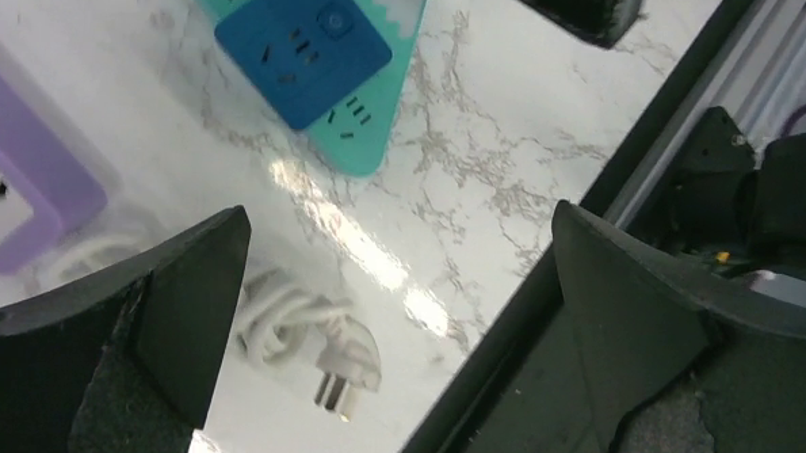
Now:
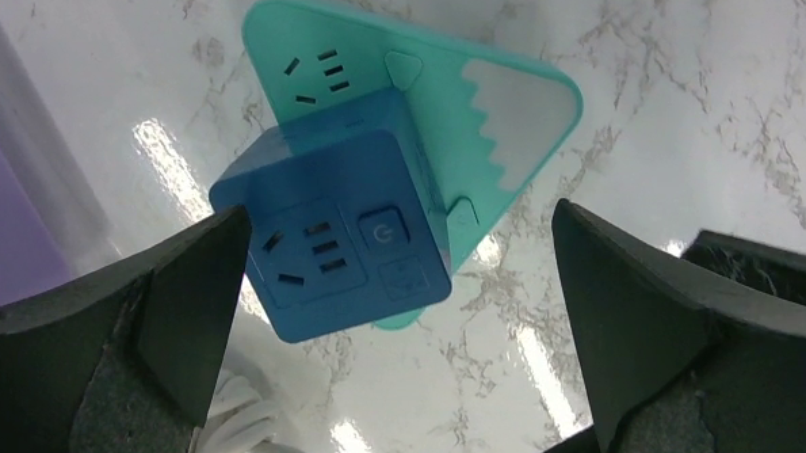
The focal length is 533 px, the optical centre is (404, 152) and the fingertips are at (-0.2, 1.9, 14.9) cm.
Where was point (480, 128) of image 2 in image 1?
out of view
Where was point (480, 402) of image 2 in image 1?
[459, 248]
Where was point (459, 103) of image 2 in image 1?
out of view
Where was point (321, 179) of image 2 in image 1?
[284, 3]
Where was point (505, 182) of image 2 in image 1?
[403, 32]
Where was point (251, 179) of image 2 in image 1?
[238, 13]
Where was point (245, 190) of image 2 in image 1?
[238, 21]
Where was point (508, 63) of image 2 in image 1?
out of view
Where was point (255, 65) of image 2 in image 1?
[205, 0]
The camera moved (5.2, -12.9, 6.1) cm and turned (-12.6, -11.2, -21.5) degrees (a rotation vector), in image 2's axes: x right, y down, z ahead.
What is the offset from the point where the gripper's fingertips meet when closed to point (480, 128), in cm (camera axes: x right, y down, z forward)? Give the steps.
In image 1: out of view, so can't triangulate
Estimated depth ≈ 20.8 cm
Right of the camera = (x - centre x) · depth / focal length = (480 - 404) · 20.8 / 533 = 3.0 cm
Down from the camera = (y - centre y) · depth / focal length = (128 - 152) · 20.8 / 533 = -0.9 cm
From the fingertips = (right, down, depth) - fingertips = (3.0, -0.9, 20.8) - (-0.2, 1.9, 14.9) = (3.2, -2.8, 5.9) cm
Between the fingers? no
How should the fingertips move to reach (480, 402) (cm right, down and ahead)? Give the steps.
In image 1: (459, 248)
Lens distortion: small
Without the rotation = (459, 248) rotated by (12.6, 11.2, 21.5) degrees = (545, 167)
Disparity in y = 167 - 402 = -235 px
Pixels from centre = 167 - 152 = 15 px
Depth = (focal length · move down - pixels from centre · move ahead) / disparity = (533 · (-12.9) - 15 · 6.1) / (-235) = (-6875.7 - 91.5) / (-235) = -6967.2 / (-235) = 29.6 cm
Right of the camera = (x - centre x) · depth / focal length = (480 - 404) · 29.6 / 533 = 4.2 cm
Down from the camera = (y - centre y) · depth / focal length = (402 - 152) · 29.6 / 533 = 13.9 cm
From the fingertips = (right, down, depth) - fingertips = (4.2, 13.9, 29.6) - (-0.2, 1.9, 14.9) = (4.4, 12.0, 14.7) cm
Between the fingers? no
